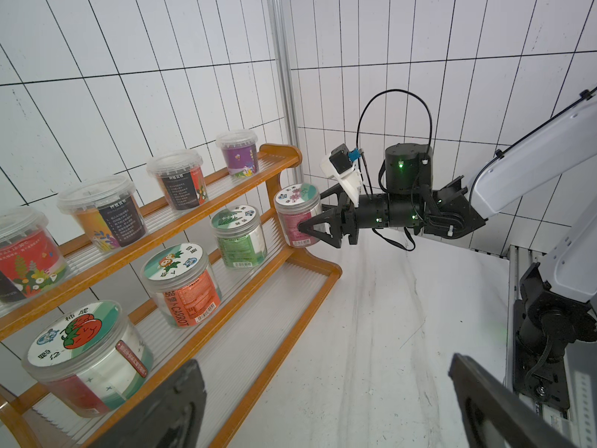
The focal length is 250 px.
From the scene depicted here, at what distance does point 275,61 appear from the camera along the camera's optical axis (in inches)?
32.62

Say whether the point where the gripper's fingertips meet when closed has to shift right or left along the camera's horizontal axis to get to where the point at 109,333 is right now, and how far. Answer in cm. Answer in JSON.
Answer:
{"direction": "left", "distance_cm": 20.3}

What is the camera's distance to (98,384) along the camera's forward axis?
28.1cm

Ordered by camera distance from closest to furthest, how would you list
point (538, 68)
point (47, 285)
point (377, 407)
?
point (47, 285) → point (377, 407) → point (538, 68)

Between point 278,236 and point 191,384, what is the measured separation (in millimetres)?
431

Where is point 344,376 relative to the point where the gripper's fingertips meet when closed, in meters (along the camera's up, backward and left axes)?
(-0.198, -0.335, -0.072)

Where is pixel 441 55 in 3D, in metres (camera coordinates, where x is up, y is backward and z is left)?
(0.370, -0.562, -0.336)

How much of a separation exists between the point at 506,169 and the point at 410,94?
42.0 centimetres

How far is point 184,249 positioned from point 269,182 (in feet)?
0.839

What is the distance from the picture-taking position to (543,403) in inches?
13.78

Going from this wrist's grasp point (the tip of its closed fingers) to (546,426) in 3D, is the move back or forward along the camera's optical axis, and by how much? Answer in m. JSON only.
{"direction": "back", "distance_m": 0.038}

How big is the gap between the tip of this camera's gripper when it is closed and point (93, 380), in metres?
0.301

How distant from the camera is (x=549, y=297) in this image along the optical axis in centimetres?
34.9

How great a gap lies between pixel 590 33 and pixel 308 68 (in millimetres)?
634

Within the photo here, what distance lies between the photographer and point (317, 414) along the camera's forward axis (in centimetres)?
39.1

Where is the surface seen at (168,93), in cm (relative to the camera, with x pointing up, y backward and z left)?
(27.1, -58.9, 28.5)

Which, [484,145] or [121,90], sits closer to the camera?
[121,90]

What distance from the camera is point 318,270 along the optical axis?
0.631 meters

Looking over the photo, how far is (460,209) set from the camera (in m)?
0.333

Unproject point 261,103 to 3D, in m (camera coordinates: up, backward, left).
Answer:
(0.359, -0.817, 0.113)

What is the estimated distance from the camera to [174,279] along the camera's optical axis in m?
0.329

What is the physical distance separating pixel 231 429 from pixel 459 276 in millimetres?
547

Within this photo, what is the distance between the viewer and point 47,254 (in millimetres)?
261

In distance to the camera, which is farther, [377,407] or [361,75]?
[361,75]

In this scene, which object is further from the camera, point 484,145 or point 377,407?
point 484,145

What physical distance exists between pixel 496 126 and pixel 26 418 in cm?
88.8

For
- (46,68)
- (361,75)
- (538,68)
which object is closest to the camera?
(46,68)
